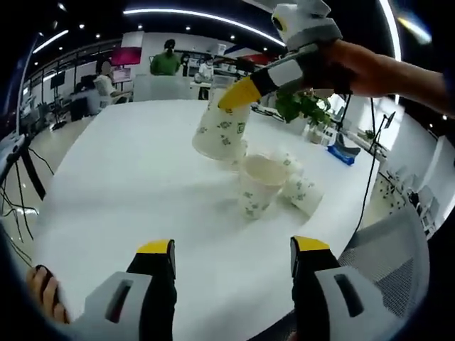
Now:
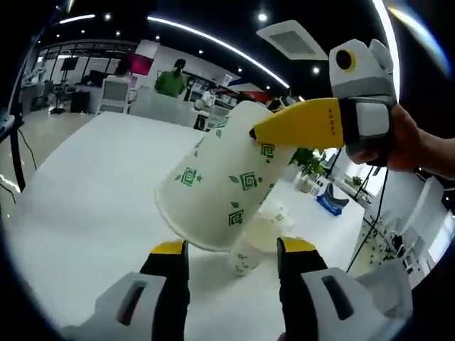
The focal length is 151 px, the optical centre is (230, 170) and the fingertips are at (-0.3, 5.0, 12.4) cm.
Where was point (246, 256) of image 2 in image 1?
[252, 193]
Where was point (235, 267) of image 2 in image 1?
[245, 209]
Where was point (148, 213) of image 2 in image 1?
[163, 182]
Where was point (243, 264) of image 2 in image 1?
[251, 204]
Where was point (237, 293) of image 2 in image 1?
[250, 236]
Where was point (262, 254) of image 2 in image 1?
[268, 189]
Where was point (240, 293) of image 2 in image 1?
[253, 236]
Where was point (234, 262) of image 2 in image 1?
[244, 204]
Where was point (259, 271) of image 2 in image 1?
[270, 215]
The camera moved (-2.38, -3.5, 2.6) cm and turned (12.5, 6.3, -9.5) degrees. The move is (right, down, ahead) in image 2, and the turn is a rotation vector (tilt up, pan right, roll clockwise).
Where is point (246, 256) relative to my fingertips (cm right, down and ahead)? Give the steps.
Same point in image 1: (252, 193)
Lens distortion: too large to triangulate
Depth: about 18.7 cm
Right of the camera: about 2.2 cm
Down from the camera: about 12.0 cm
Offset = (right, down, depth) - fingertips = (2.2, 12.0, 18.7) - (-0.3, 5.0, 12.4) = (2.5, 7.0, 6.3) cm
Between the fingers? no
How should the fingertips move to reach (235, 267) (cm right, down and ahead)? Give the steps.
Same point in image 1: (245, 209)
Lens distortion: too large to triangulate
Depth: about 20.2 cm
Right of the camera: about 0.8 cm
Down from the camera: about 15.3 cm
Offset = (right, down, depth) - fingertips = (0.8, 15.3, 20.2) - (-0.3, 5.0, 12.4) = (1.1, 10.3, 7.8) cm
Between the fingers? no
